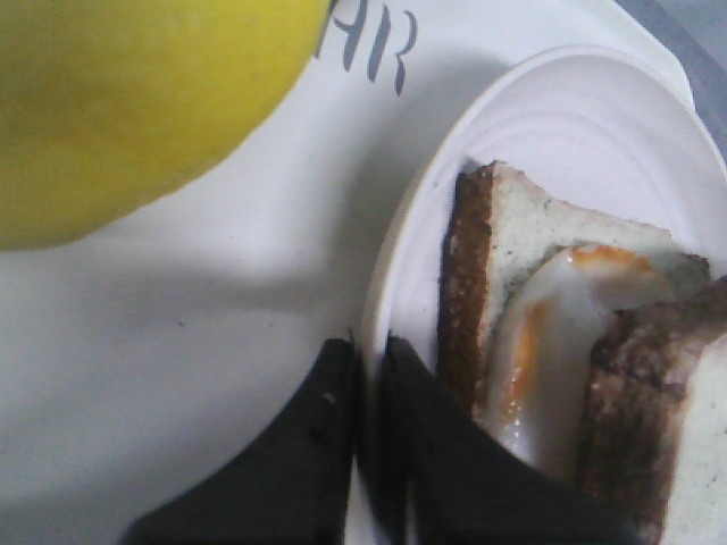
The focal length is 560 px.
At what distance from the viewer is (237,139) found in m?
0.089

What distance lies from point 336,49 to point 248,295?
0.255ft

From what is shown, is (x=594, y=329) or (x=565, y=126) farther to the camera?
(x=565, y=126)

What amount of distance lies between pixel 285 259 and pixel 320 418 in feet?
0.213

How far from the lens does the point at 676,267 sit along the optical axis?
0.181 m

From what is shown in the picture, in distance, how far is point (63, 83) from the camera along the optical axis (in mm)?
64

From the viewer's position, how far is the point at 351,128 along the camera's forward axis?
0.540ft

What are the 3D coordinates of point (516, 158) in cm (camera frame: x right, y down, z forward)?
(4.9, -2.9, 17.9)

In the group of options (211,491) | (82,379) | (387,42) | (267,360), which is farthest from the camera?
(387,42)

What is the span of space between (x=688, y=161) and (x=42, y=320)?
0.212 m

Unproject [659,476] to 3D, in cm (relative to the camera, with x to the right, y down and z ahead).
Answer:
(6.7, 5.2, 12.8)

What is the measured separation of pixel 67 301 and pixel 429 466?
0.079 meters

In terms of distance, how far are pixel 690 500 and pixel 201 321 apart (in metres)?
0.121

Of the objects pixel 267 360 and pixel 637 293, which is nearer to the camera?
pixel 267 360

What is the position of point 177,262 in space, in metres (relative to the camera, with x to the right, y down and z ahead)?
(-0.042, 0.003, 0.125)

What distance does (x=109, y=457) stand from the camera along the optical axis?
0.112 m

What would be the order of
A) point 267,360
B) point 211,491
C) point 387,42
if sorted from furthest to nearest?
point 387,42 > point 267,360 > point 211,491

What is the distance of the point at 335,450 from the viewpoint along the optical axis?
0.267 feet

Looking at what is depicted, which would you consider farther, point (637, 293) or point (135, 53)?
point (637, 293)

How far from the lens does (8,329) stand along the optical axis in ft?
0.337

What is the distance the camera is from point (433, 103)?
0.628ft

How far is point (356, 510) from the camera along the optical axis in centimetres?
11.9

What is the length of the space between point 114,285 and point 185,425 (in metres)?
0.034
